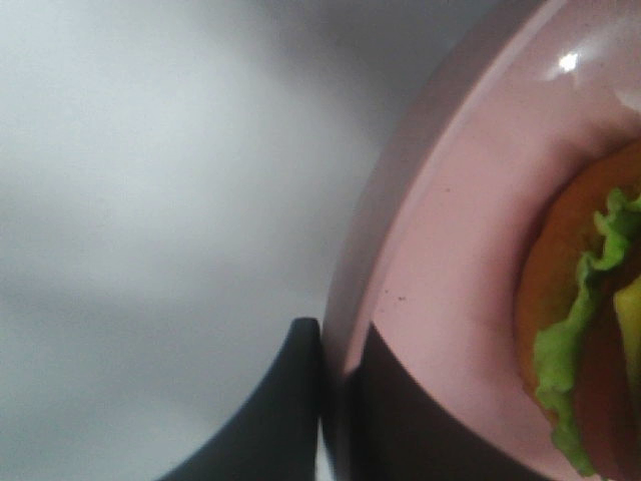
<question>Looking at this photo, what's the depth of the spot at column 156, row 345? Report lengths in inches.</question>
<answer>7.8 in</answer>
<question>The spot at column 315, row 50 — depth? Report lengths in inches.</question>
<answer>7.7 in</answer>
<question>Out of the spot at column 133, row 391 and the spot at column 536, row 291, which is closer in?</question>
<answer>The spot at column 536, row 291</answer>
